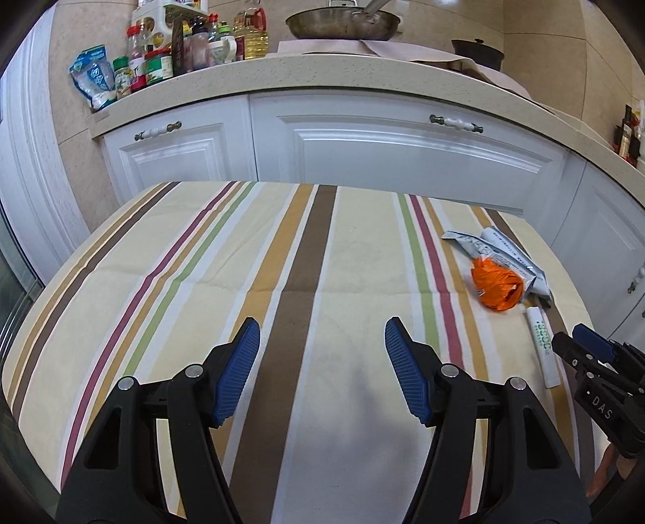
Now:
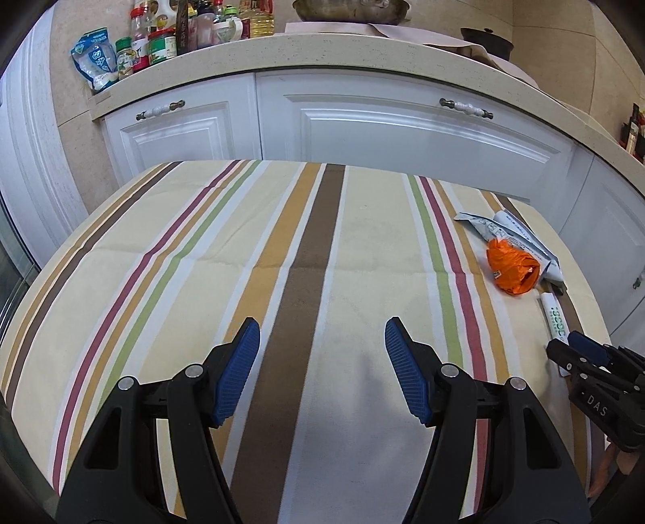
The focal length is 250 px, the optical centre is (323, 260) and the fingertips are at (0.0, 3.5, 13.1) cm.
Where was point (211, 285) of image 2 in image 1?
[209, 308]
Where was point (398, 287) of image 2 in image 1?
[382, 307]
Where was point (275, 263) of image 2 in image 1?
[268, 287]
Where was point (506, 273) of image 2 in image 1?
[489, 291]
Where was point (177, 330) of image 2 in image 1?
[178, 350]
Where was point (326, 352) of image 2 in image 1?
[314, 369]
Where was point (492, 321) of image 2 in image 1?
[474, 338]
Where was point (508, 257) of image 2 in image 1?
[492, 276]
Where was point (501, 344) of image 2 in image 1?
[483, 360]
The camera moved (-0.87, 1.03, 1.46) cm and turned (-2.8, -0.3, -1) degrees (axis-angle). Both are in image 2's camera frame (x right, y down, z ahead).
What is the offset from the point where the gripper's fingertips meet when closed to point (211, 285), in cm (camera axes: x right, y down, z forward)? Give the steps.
In image 1: (209, 308)
Lens distortion: small
Without the rotation = (209, 308) rotated by (2.8, 0.3, 1) degrees = (211, 293)
Shift in y = 293 - 285 = 8 px, too small to triangulate
Estimated depth ~ 19.3 cm
Right of the camera ~ -9.4 cm
Down from the camera ~ 2.1 cm
Offset = (right, down, depth) - fingertips = (-9.4, 2.1, 19.3) - (0.0, 3.5, 13.1) = (-9.4, -1.4, 6.2) cm
Would the fingertips close on that exact spot? no
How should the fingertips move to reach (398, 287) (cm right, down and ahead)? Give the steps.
In image 1: (382, 307)
Lens distortion: small
Without the rotation = (382, 307) rotated by (2.8, 0.3, 1) degrees = (382, 296)
Shift in x = 382 - 398 = -16 px
Pixels from centre = 382 - 323 = 59 px
Depth = (focal length * move right - pixels from centre * move ahead) / shift = (250 * (-0.87) - 59 * 1.46) / (-16) = (-217.5 - 86.14) / (-16) = -303.64 / (-16) = 19.0 cm
Right of the camera ~ 5.9 cm
Down from the camera ~ 2.1 cm
Offset = (right, down, depth) - fingertips = (5.9, 2.1, 19.0) - (0.0, 3.5, 13.1) = (5.9, -1.4, 5.9) cm
Would the fingertips close on that exact spot? no
